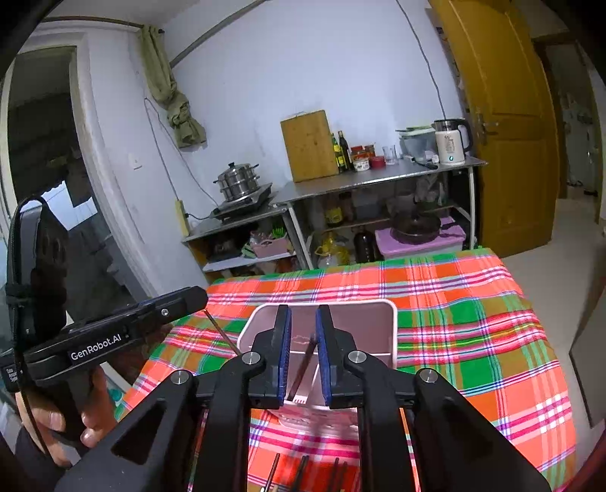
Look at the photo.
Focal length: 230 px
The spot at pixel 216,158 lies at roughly 1.58 m from the camera.
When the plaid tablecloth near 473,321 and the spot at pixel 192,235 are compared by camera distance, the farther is the spot at pixel 192,235.
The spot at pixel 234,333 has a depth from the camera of 0.43 m.
